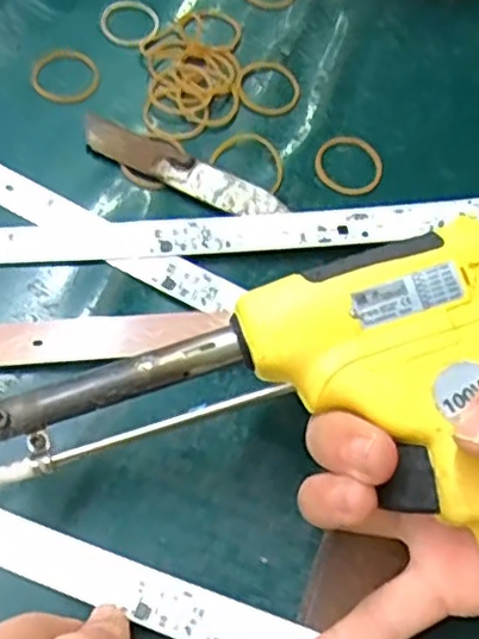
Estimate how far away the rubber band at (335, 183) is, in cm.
34.1
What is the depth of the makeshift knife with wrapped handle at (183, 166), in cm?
33.1
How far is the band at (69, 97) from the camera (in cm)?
35.4
